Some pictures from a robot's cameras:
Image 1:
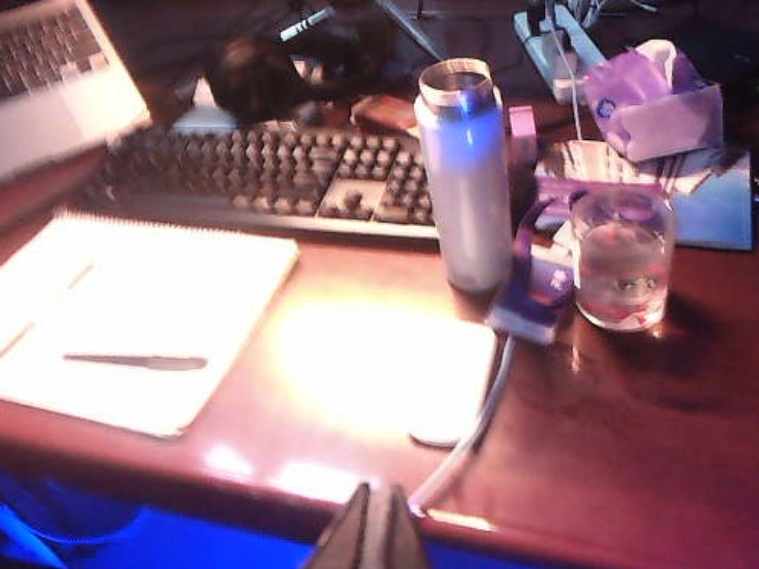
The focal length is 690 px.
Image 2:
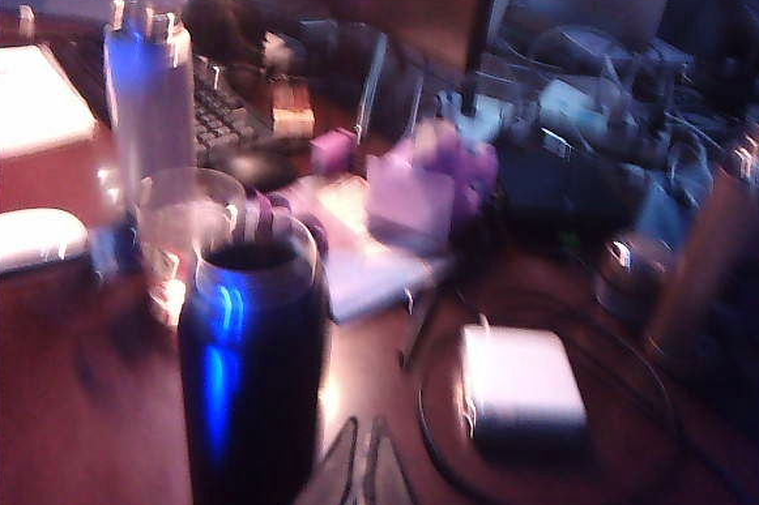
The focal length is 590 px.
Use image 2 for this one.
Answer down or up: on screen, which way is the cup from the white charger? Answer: up
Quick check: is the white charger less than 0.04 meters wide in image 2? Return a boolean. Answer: False
